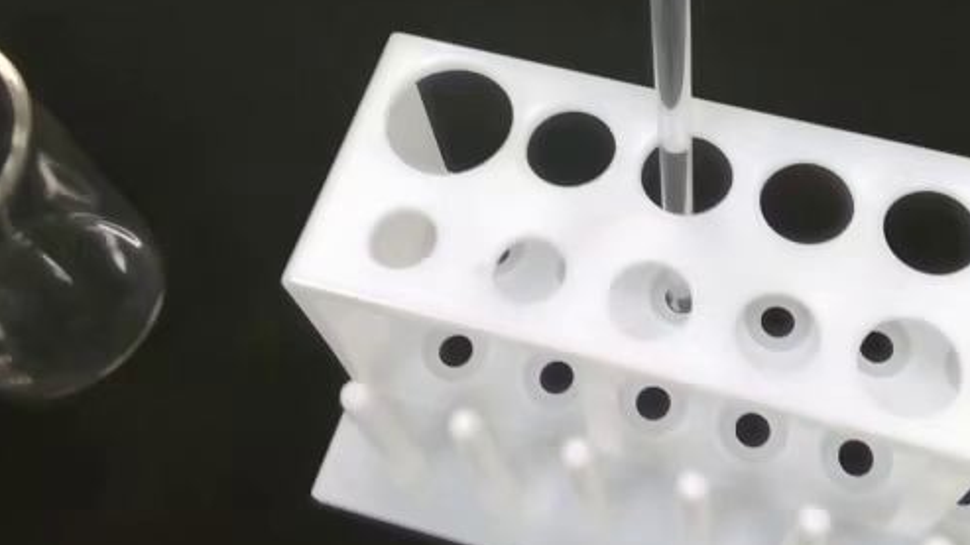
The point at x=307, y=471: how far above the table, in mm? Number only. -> 0
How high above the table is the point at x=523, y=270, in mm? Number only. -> 81
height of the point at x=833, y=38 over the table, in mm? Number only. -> 0
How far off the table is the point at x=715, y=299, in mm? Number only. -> 91
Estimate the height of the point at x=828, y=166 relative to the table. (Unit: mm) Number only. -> 91
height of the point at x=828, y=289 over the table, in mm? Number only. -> 91
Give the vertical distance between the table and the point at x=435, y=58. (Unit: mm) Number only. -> 89
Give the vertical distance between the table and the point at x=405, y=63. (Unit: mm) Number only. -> 89
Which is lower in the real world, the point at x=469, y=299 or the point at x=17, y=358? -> point at x=17, y=358
